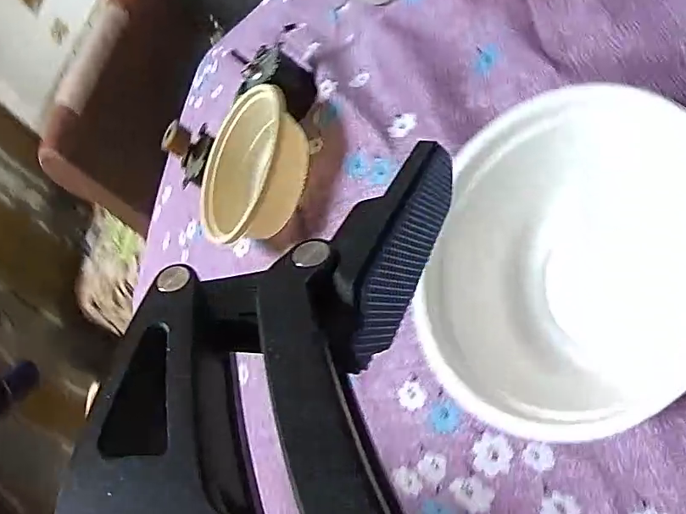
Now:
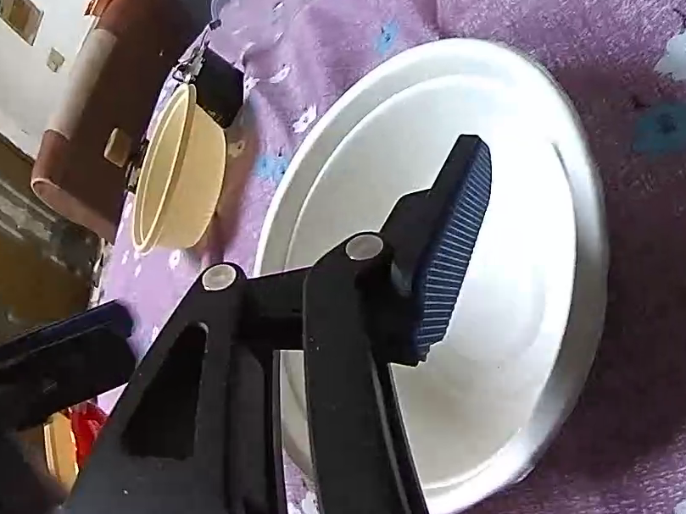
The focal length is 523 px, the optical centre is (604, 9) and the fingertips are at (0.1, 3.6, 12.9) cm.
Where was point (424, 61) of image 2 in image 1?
[581, 100]
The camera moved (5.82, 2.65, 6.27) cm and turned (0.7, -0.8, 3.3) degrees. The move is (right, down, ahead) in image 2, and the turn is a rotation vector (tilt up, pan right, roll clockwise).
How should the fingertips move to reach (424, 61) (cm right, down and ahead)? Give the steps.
Same point in image 1: (581, 100)
Lens distortion: small
Without the rotation = (581, 100) rotated by (-0.7, 0.8, -3.3) degrees = (594, 108)
Shift in x = 594 − 424 = 170 px
Pixels from centre = 594 − 604 = -10 px
Depth = (focal length × move right − pixels from centre × move ahead) / shift = (523 × 5.82 − (-10) × 6.27) / 170 = (3043.86 − (-62.7)) / 170 = 3106.56 / 170 = 18.3 cm
Right of the camera ≈ -6.6 cm
Down from the camera ≈ 1.9 cm
Offset = (right, down, depth) − fingertips = (-6.6, 1.9, 18.3) − (0.1, 3.6, 12.9) = (-6.7, -1.7, 5.4) cm
Between the fingers? no
